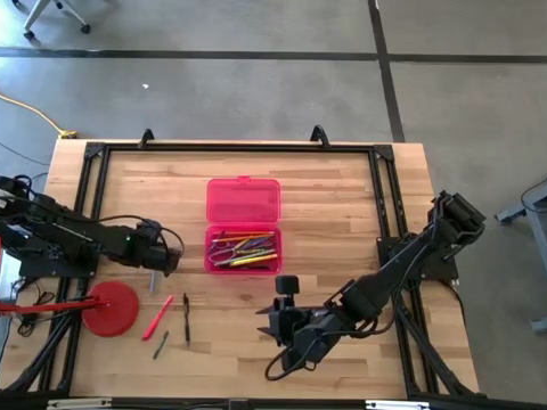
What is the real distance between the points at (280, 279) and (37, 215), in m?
0.490
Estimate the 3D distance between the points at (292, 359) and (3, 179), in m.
0.662
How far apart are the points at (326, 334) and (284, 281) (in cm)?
16.6
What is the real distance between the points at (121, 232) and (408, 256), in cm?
57.8
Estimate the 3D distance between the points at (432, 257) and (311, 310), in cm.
23.6
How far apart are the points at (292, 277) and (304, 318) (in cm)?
9.2
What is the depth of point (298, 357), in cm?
72.0
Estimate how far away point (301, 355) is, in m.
0.730
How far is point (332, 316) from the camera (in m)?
0.644
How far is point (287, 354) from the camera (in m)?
0.710
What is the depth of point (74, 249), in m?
0.916
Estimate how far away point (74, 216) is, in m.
0.734
